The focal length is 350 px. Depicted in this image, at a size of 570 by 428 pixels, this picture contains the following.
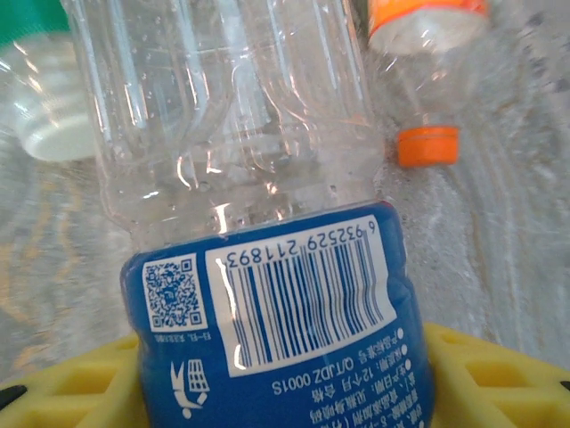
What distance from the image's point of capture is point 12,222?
0.141m

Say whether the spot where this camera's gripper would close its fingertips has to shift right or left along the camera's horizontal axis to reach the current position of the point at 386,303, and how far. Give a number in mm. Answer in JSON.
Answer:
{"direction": "right", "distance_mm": 18}

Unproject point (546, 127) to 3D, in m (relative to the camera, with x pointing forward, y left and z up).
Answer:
(0.244, -0.185, 0.062)

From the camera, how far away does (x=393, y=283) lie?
68 mm

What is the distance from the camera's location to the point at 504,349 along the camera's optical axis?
74 millimetres

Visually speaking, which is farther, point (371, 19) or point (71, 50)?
point (371, 19)

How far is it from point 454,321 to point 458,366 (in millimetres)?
152

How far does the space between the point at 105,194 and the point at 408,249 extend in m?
0.157

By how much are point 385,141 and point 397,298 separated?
0.149m

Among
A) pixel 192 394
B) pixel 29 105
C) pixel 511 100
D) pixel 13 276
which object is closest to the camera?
pixel 192 394

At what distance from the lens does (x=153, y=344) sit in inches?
2.46

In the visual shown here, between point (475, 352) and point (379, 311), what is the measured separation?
2.6cm

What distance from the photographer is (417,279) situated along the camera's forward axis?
19.6 cm

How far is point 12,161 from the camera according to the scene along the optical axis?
0.144 meters

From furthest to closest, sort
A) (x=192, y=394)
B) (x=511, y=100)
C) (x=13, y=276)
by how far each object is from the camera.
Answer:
1. (x=511, y=100)
2. (x=13, y=276)
3. (x=192, y=394)

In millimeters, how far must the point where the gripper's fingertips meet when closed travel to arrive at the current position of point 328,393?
36

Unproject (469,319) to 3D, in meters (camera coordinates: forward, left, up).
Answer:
(0.204, -0.109, -0.062)

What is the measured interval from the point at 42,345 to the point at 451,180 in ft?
0.738

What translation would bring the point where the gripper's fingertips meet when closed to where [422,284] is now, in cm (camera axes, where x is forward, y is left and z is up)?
(10.4, -7.7, -0.5)

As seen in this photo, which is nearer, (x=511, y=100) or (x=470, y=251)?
(x=470, y=251)

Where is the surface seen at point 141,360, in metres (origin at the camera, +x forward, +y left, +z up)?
(0.066, 0.028, -0.028)

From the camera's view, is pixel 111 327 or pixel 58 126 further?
pixel 111 327

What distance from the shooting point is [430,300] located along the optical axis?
19.8cm

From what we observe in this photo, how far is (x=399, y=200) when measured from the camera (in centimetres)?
19.9

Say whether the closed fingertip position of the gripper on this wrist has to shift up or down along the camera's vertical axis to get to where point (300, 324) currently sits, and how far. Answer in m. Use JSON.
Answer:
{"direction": "up", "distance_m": 0.017}

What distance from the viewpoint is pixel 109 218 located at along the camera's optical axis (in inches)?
5.92

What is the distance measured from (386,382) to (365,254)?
2.3cm
